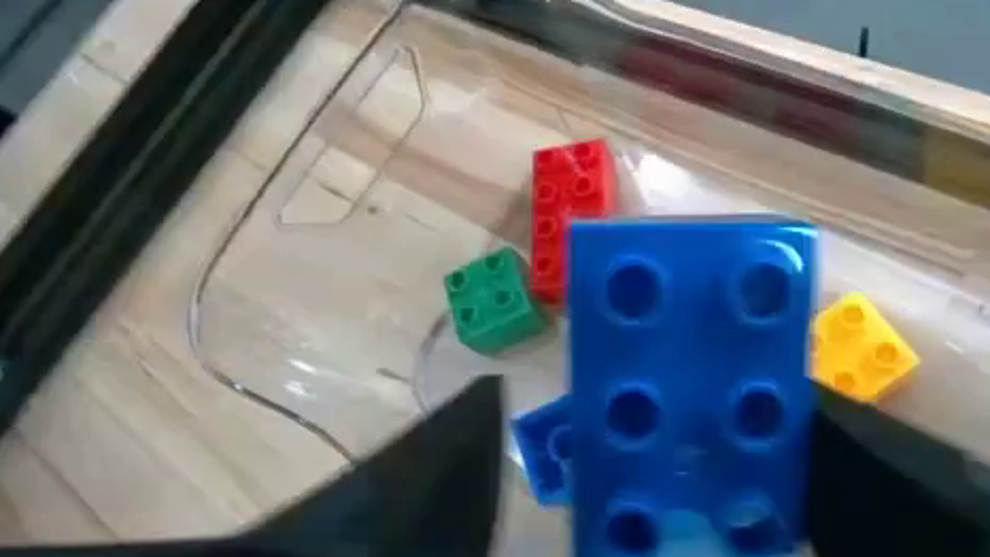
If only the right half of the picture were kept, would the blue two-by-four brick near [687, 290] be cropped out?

no

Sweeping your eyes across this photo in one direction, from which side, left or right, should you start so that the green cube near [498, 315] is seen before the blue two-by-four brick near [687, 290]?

left

